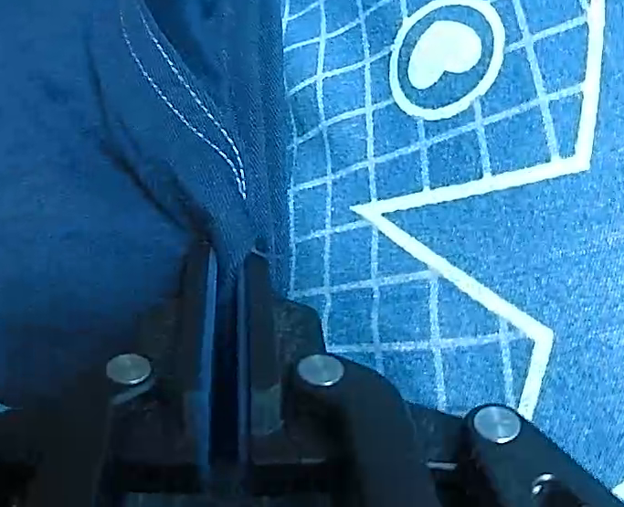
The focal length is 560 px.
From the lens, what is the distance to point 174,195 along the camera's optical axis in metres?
0.128

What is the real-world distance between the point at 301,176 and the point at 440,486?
0.079 metres

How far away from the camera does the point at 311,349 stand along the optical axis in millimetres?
93

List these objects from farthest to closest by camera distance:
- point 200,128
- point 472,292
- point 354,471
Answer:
point 200,128, point 472,292, point 354,471

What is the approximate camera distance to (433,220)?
4.06 inches

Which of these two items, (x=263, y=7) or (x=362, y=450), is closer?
(x=362, y=450)

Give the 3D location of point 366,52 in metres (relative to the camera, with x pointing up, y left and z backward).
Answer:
(0.046, -0.014, -0.126)

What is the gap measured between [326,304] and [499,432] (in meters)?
0.052

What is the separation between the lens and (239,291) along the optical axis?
4.20 inches

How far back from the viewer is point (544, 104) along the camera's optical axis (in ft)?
0.302

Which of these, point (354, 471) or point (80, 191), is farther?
point (80, 191)

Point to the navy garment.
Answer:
(21,130)

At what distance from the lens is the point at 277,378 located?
0.085 metres

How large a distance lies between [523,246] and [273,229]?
5.8cm

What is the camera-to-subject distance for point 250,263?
0.372 ft

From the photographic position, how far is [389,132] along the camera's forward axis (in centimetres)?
11.6

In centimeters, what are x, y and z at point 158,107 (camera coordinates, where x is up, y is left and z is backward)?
(3.7, 3.9, -13.7)

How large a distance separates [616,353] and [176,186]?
9.8cm
